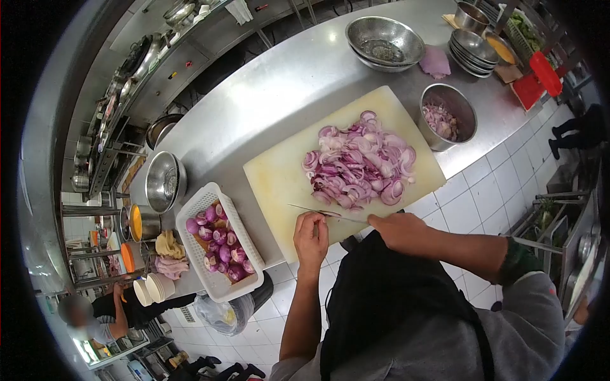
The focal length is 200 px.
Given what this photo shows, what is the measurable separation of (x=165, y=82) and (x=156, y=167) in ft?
4.155

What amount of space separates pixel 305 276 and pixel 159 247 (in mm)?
666

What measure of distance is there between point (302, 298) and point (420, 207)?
1.178 m

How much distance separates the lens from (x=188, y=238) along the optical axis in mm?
543

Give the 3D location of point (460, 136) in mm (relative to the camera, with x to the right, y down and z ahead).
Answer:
(405, -160, 427)

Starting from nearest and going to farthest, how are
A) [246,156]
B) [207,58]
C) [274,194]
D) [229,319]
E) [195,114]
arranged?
[274,194], [246,156], [195,114], [229,319], [207,58]

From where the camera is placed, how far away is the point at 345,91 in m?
0.529

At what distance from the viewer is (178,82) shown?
4.083 ft

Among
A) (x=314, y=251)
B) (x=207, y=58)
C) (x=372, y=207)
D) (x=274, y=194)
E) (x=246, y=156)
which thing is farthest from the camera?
(x=207, y=58)

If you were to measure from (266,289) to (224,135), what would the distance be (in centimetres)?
121.3

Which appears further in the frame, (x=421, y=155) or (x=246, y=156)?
(x=246, y=156)

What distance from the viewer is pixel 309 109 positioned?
542 millimetres

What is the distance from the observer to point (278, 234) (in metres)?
0.497

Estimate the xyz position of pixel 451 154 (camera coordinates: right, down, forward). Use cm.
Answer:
(37.3, -10.6, 44.4)

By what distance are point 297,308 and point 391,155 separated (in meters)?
0.409

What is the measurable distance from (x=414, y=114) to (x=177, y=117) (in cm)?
133.2

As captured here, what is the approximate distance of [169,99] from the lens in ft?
4.545

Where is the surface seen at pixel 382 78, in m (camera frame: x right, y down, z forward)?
(0.201, -0.352, 0.507)

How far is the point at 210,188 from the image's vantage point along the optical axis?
19.73 inches

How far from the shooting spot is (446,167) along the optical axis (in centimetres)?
45.2

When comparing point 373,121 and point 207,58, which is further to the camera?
point 207,58

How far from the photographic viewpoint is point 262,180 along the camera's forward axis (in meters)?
0.514

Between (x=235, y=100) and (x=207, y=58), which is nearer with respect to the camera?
(x=235, y=100)
